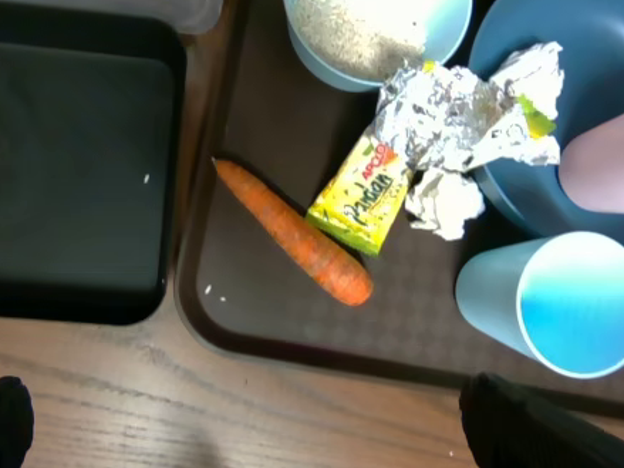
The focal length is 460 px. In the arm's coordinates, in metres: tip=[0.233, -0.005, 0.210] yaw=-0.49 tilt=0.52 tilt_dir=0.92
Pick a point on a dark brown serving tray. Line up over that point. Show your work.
Dark brown serving tray: pixel (255, 306)
Where the gripper would land: (211, 304)
Error right in the picture ~ 0.029 m
Error up in the picture ~ -0.001 m
Picture right, in the arm's axes = (cos(yaw), sin(yaw)) = (cos(-0.49), sin(-0.49)) = (0.882, -0.471)
Picture up, in the arm's axes = (-sin(yaw), cos(yaw)) = (0.471, 0.882)
Move = error right * picture right + error up * picture up = 0.029 * (0.882, -0.471) + (-0.001) * (0.471, 0.882) = (0.025, -0.015) m
Target = tip + move = (0.233, -0.005) + (0.025, -0.015) = (0.258, -0.020) m
Distance to move = sqrt(0.025**2 + (-0.015)**2) = 0.029 m
Already lined up (within 0.02 m)? 0.029 >= 0.02, so no
